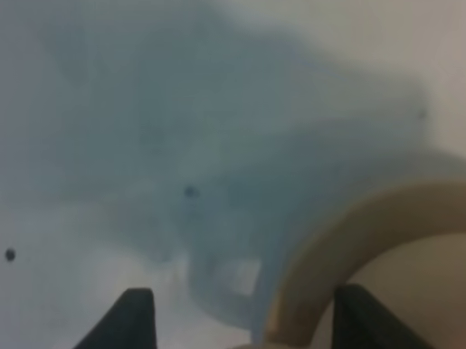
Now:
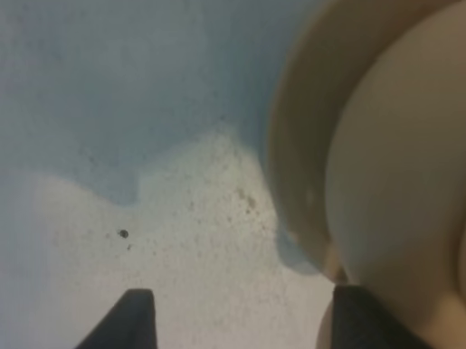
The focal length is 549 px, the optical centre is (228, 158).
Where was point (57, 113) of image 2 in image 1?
[42, 335]
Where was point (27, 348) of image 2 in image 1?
out of view
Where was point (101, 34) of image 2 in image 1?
[91, 267]
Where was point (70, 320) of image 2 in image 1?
out of view
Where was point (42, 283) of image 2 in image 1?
out of view
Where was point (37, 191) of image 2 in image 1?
out of view
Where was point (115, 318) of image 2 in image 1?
on the gripper
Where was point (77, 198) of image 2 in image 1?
out of view
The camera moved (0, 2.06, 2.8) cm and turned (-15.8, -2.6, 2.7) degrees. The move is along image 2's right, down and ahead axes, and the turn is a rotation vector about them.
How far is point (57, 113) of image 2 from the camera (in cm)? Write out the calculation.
In image 1: (42, 335)
Lens distortion: small
Without the rotation = (42, 335) rotated by (15.8, 2.6, -2.7) degrees = (82, 184)
Parallax in y = 184 − 113 = 71 px
Pixels from centre = 184 − 158 = 26 px
Depth = (focal length × move down − pixels from centre × move ahead) ÷ parallax = (549 × 2.06 − 26 × 2.8) ÷ 71 = (1130.94 − 72.8) ÷ 71 = 1058.14 ÷ 71 = 14.9 cm
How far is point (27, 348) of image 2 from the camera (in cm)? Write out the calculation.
In image 1: out of view, so can't triangulate
Estimated depth ≈ 18.5 cm
